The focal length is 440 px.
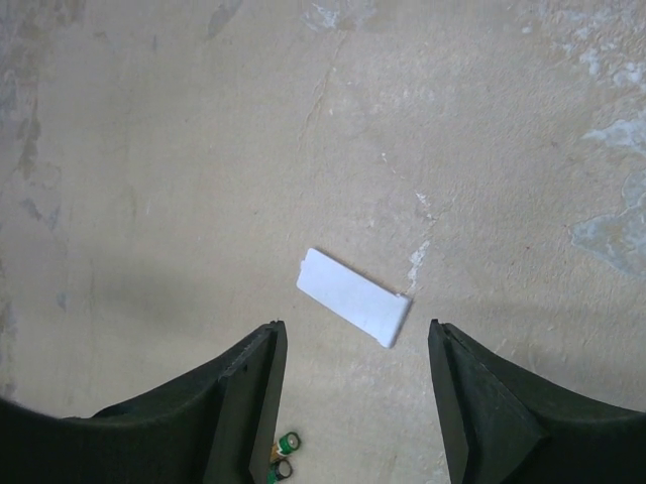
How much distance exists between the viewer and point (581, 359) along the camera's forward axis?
0.159 m

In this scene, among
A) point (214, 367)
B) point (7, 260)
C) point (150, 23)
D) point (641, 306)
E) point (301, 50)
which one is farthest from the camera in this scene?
point (7, 260)

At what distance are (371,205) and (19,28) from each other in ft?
1.324

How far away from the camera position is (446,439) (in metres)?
0.119

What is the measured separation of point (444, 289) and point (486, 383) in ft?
0.357

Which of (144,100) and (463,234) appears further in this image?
(144,100)

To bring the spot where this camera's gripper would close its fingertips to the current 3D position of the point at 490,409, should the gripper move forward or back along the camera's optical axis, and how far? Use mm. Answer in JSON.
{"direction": "back", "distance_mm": 68}

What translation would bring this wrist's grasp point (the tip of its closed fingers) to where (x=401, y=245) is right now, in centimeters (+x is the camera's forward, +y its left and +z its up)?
(5.5, -2.5, 2.6)

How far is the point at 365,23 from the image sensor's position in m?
0.209

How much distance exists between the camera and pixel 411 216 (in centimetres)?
19.9

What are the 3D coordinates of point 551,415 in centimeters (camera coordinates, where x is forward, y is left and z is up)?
(6.1, -3.3, -2.5)

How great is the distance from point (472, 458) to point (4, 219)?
50.8cm

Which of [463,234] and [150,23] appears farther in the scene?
[150,23]

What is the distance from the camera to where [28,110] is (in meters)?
0.418

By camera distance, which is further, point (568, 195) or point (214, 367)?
point (568, 195)

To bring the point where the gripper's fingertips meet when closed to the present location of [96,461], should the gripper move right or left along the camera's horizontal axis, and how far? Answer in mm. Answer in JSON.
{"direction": "left", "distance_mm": 37}

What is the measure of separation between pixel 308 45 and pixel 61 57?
26.0 cm

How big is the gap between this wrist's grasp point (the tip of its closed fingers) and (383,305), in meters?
0.061

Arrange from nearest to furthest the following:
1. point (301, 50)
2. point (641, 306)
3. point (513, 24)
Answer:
point (641, 306) → point (513, 24) → point (301, 50)

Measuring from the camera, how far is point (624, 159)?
14.8 centimetres

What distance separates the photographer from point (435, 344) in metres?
0.140

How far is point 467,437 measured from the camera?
0.095 meters

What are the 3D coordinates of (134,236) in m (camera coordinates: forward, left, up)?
(0.328, 0.135, 0.004)

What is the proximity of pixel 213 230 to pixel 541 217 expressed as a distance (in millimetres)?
190

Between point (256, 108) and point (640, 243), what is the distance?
0.199m

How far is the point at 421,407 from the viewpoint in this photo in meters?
0.199

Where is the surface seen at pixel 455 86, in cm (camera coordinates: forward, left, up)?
(18.4, -5.7, 6.7)
